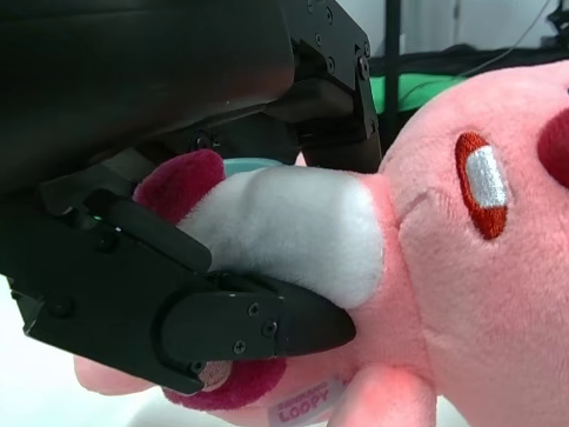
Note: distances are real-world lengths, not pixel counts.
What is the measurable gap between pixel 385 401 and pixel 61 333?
7.5 centimetres

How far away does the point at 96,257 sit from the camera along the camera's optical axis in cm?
8.5

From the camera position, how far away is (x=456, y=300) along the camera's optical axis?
10.6cm

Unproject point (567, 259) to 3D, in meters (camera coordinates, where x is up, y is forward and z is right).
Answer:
(-0.009, 0.091, 0.057)

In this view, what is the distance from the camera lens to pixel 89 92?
0.062m

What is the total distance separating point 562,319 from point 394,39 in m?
0.788

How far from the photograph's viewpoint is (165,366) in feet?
0.306

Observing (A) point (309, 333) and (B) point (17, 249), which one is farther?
(A) point (309, 333)

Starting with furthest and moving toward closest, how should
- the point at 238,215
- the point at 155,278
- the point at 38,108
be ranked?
the point at 238,215 > the point at 155,278 > the point at 38,108

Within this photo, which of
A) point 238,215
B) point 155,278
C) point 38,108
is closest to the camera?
point 38,108

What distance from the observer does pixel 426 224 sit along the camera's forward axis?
0.108m

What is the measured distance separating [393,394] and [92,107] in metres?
0.094

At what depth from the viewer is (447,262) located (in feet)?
0.347

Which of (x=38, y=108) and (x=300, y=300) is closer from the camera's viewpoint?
(x=38, y=108)

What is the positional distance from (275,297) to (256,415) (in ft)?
0.176

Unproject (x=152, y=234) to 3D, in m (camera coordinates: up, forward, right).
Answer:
(-0.004, 0.091, -0.025)

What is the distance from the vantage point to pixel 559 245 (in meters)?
0.092

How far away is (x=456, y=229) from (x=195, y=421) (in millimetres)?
194

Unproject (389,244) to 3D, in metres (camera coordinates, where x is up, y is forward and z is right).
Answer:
(-0.008, 0.114, 0.026)

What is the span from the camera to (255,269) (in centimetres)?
11.6

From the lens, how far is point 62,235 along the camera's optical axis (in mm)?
81
